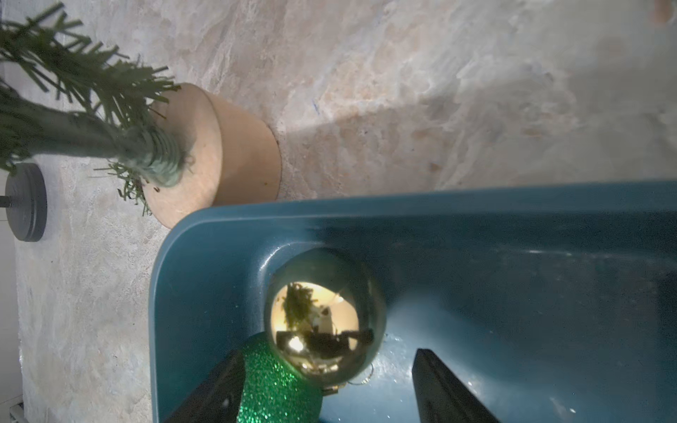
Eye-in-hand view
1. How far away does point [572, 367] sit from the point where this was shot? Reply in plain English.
From the viewpoint of this photo, point [572, 367] is 10.1 centimetres away.
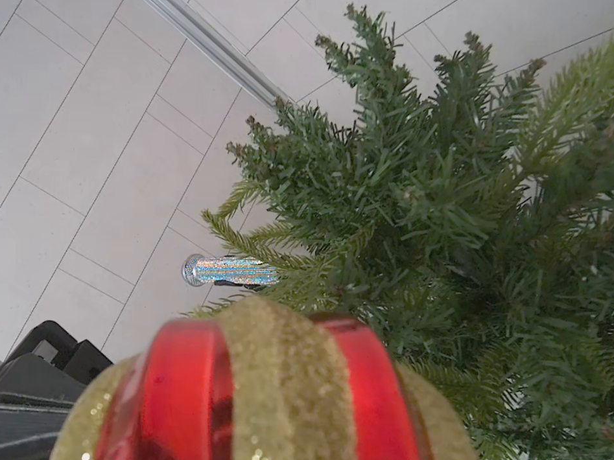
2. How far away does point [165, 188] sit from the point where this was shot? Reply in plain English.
From the viewpoint of this photo, point [165, 188] is 80.4 centimetres away.
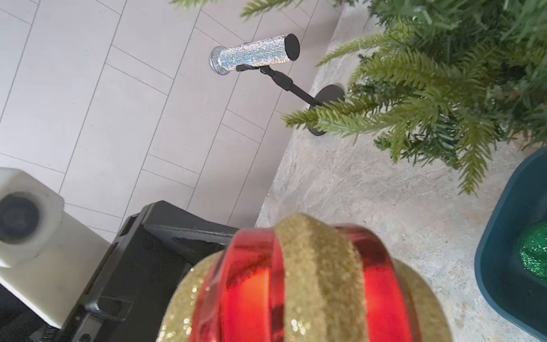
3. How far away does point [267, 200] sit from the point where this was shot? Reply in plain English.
From the viewpoint of this photo, point [267, 200] is 79.7 centimetres away.
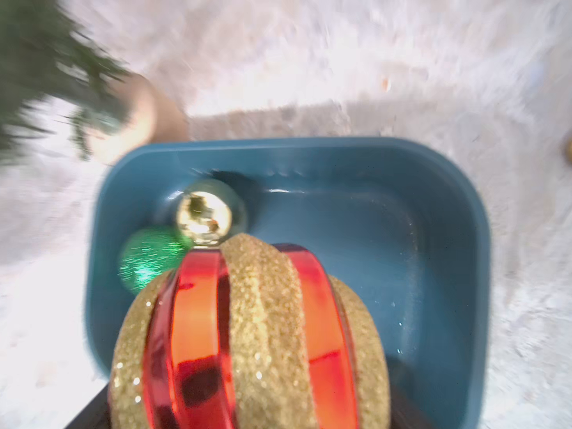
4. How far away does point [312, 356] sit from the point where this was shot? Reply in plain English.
From the viewpoint of this photo, point [312, 356] is 5.9 centimetres away.
